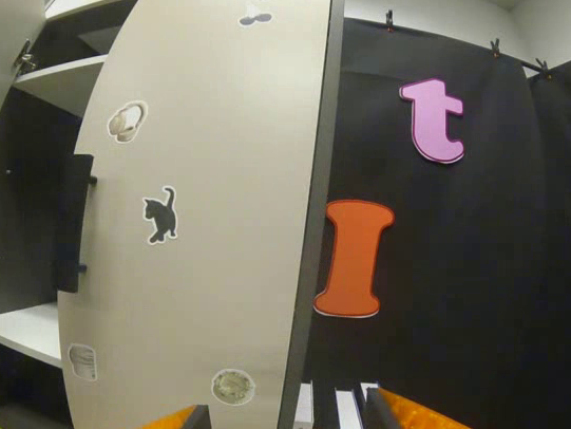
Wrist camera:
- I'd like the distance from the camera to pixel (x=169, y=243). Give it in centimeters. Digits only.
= 32
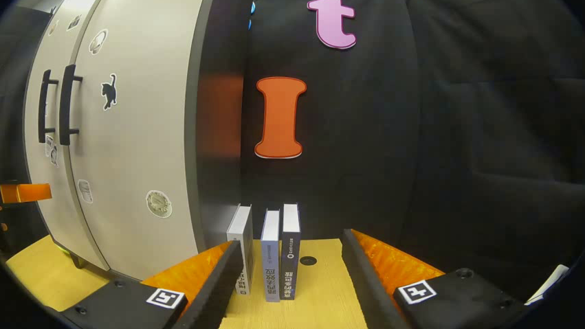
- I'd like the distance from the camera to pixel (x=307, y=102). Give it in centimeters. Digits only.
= 73
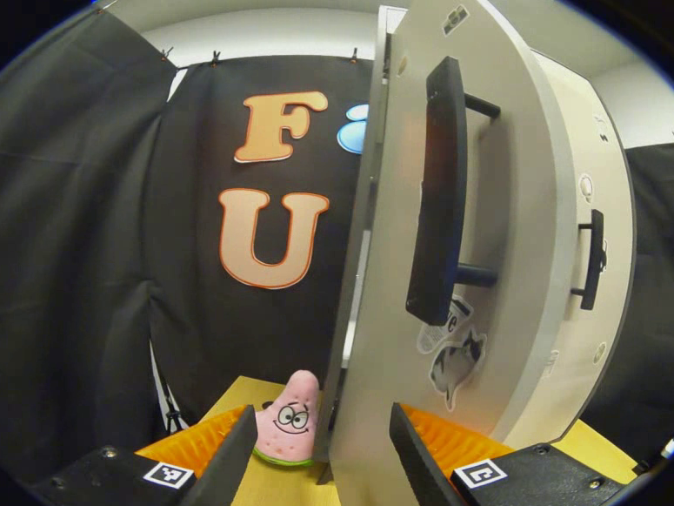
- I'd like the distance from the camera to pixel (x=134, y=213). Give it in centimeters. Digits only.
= 65
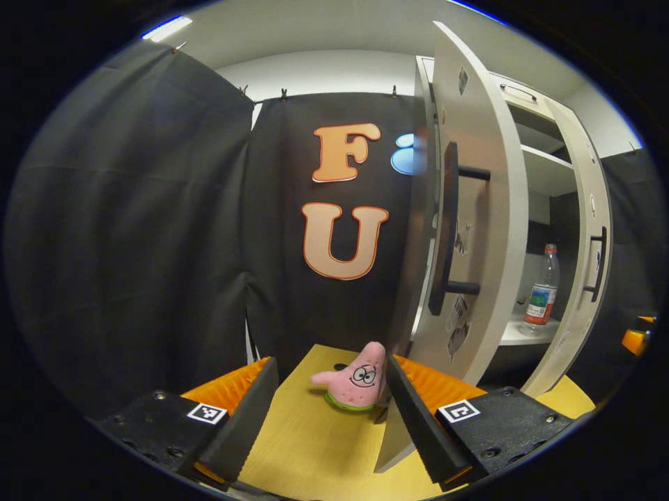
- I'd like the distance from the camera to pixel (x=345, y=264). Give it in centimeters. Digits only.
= 81
